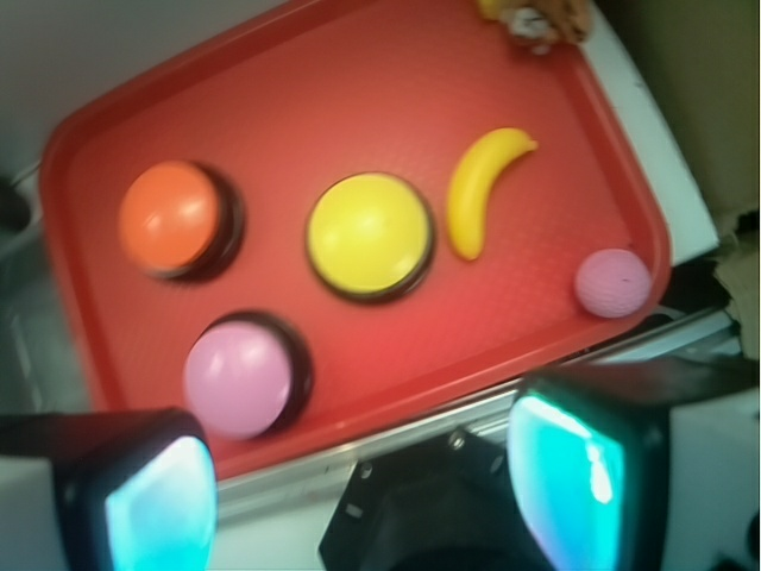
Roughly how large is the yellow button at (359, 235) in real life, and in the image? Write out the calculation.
Physical size ~ 7.6 cm
Edges: (308, 235), (432, 235)
Size in pixels = 432 - 308 = 124 px
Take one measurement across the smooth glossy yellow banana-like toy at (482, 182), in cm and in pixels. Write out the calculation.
Physical size ~ 8.4 cm
Edges: (451, 242), (512, 128)
Size in pixels = sqrt((512 - 451)**2 + (242 - 128)**2) = 129 px
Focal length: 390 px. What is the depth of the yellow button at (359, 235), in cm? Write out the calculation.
Depth = focal length * physical size / size in pixels = 390 * 7.6 / 124 = 23.9 cm
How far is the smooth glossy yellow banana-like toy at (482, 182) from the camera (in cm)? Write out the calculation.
Depth = focal length * physical size / size in pixels = 390 * 8.4 / 129 = 25.4 cm
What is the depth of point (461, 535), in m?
0.18
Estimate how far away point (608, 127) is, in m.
0.25
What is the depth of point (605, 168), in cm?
25.5
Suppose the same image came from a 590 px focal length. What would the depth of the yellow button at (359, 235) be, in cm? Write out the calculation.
Depth = focal length * physical size / size in pixels = 590 * 7.6 / 124 = 36.2 cm
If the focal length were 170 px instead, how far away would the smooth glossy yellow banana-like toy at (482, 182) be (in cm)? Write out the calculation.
Depth = focal length * physical size / size in pixels = 170 * 8.4 / 129 = 11.1 cm
